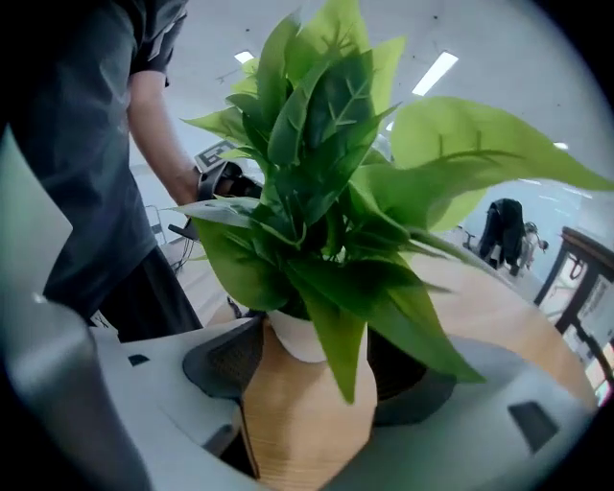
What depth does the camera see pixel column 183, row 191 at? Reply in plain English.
Pixel column 183, row 191 sits 16.0 centimetres from the camera.
